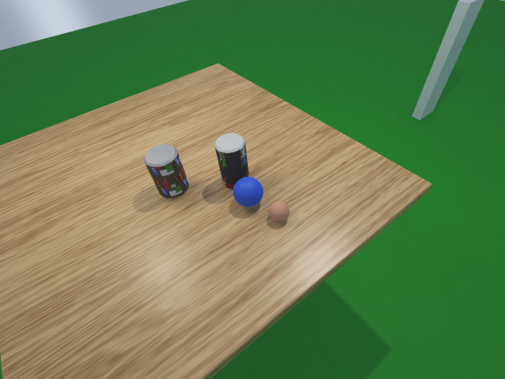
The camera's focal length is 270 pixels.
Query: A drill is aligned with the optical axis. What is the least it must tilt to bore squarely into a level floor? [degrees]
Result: 43°
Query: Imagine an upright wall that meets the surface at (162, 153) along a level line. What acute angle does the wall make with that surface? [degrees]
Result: 90°
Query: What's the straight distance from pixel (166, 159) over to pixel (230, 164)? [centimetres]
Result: 13.7 cm
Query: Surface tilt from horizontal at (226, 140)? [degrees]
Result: 0°
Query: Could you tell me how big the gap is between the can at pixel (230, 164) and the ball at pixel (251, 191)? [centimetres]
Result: 1.0 cm
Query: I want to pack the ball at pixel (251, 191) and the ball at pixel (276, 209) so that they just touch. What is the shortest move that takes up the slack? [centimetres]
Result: 2.7 cm
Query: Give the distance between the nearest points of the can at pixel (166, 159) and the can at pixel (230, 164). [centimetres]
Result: 8.3 cm
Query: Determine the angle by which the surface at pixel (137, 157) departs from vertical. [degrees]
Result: 90°
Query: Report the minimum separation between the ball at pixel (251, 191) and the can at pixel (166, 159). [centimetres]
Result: 12.4 cm
